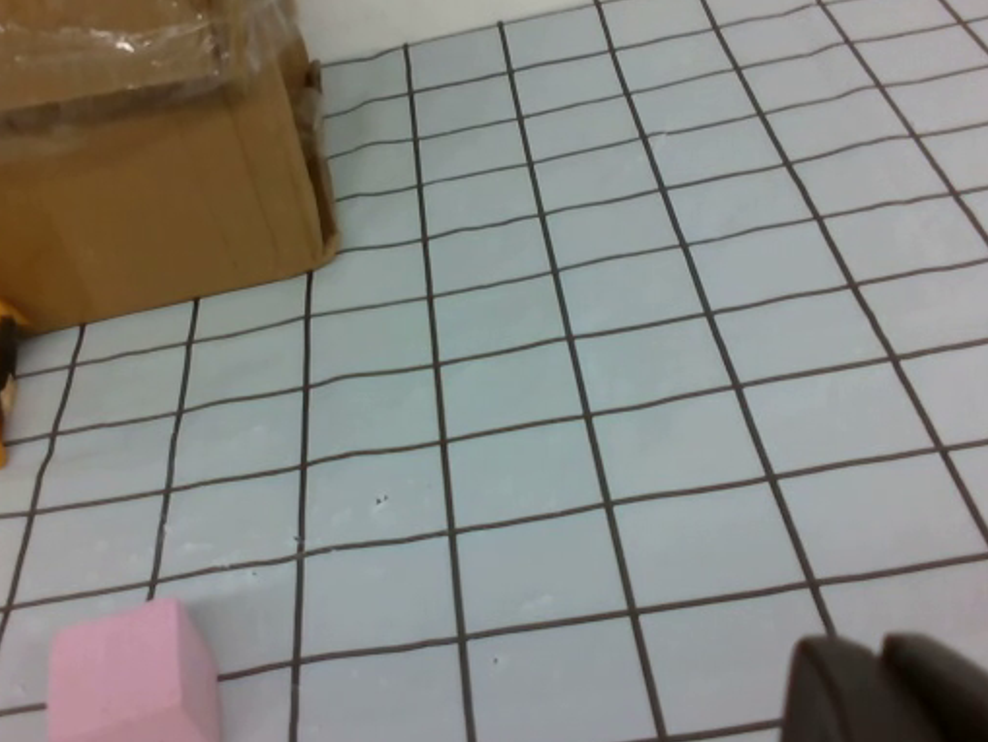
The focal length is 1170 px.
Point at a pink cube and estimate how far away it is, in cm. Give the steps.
Position in the image: (131, 676)
Opposite edges: (49, 729), (215, 677)
Apparent size = sqrt((215 - 49)**2 + (729 - 677)**2) = 174 px
Physical size ~ 5.1 cm
Depth = focal length * physical size / apparent size = 1170 * 5.1 / 174 = 34.3 cm
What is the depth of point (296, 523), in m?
0.408
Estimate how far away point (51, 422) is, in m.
0.468
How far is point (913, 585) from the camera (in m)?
0.351
